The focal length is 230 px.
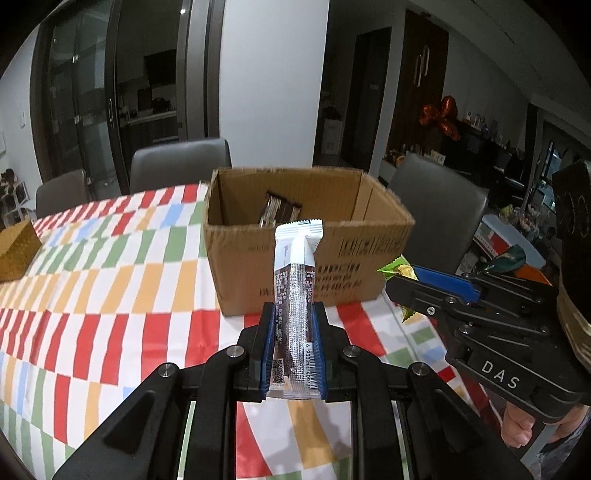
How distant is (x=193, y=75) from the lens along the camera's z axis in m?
0.990

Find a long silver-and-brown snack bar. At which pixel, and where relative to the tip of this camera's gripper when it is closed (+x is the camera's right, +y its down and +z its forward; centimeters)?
(296, 295), offset (0.2, -1.1, -1.3)

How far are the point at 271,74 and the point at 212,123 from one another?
17.44 inches

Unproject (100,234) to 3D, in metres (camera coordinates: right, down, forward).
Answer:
(-0.466, -0.041, 0.402)

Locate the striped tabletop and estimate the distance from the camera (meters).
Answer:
(111, 295), 0.285 meters

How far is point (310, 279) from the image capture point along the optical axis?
0.411ft

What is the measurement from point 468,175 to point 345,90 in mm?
2222

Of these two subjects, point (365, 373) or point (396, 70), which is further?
point (396, 70)

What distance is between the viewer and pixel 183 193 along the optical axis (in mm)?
559

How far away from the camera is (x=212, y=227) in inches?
7.66

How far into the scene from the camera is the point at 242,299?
0.268m

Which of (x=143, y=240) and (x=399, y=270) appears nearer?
(x=399, y=270)

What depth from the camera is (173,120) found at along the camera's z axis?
2.454 m

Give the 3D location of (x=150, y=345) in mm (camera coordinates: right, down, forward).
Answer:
(-189, 125, 239)

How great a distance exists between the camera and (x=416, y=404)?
0.177 ft

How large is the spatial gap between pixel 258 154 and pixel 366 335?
1.284 meters

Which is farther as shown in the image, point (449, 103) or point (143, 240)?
point (449, 103)

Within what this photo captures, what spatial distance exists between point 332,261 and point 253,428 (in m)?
0.204

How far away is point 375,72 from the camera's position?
6.883 ft
